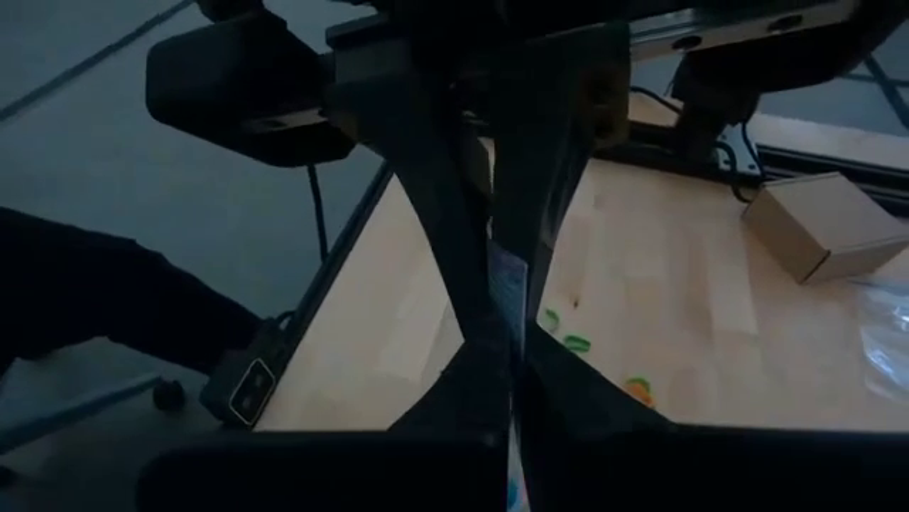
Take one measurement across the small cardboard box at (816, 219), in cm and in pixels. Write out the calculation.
True size ≈ 13.1 cm
Edge pixels: (777, 180), (869, 272)
Apparent size = sqrt((869 - 777)^2 + (272 - 180)^2) = 130 px
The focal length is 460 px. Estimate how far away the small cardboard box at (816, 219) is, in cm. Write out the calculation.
Distance from the camera = focal length * true size / apparent size = 460 * 13.1 / 130 = 46.4 cm
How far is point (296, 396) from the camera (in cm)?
39.4
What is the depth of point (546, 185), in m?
0.11
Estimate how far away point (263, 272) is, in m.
1.35
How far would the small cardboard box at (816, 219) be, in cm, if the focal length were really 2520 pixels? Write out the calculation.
Distance from the camera = focal length * true size / apparent size = 2520 * 13.1 / 130 = 253.9 cm
